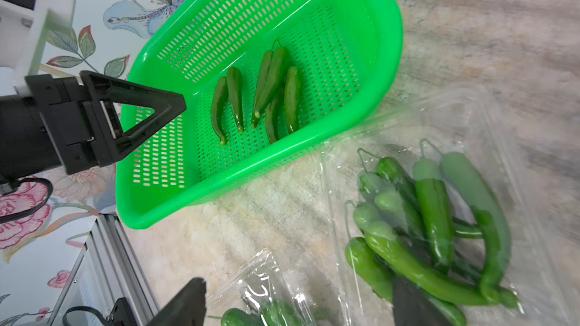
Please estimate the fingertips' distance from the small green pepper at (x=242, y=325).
Roughly 0.167 m
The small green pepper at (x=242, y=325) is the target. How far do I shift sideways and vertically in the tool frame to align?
Left: 0.052 m, down: 0.141 m
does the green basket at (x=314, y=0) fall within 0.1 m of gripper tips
No
